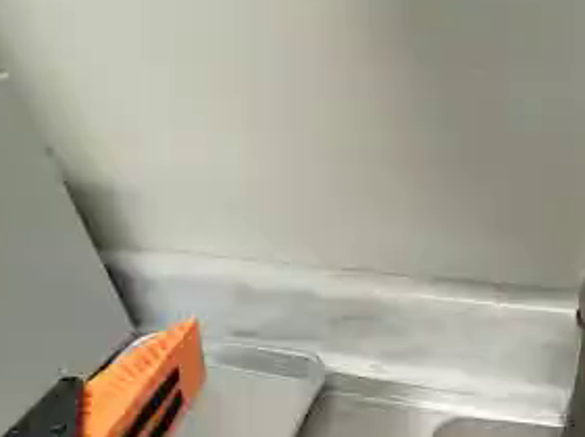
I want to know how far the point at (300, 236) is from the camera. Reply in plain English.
The estimated depth of the point at (300, 236) from the camera is 19.9 inches.
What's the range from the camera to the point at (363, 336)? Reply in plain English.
The z-distance from the camera to the point at (363, 336) is 19.7 inches.
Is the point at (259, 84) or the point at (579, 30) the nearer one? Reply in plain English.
Of the two, the point at (259, 84) and the point at (579, 30), the one nearest the camera is the point at (579, 30).
